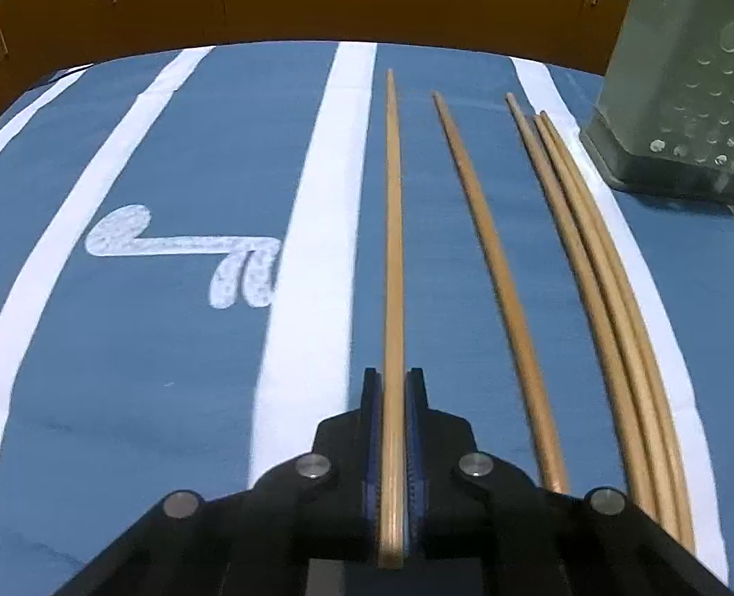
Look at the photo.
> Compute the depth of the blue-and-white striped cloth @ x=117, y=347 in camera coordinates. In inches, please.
5.4 in
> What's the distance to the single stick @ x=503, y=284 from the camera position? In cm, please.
15.4 cm
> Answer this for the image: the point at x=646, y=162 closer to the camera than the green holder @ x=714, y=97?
nope
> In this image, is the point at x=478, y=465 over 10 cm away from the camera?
nope
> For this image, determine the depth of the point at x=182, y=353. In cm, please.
13.7 cm
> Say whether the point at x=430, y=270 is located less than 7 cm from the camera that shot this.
nope
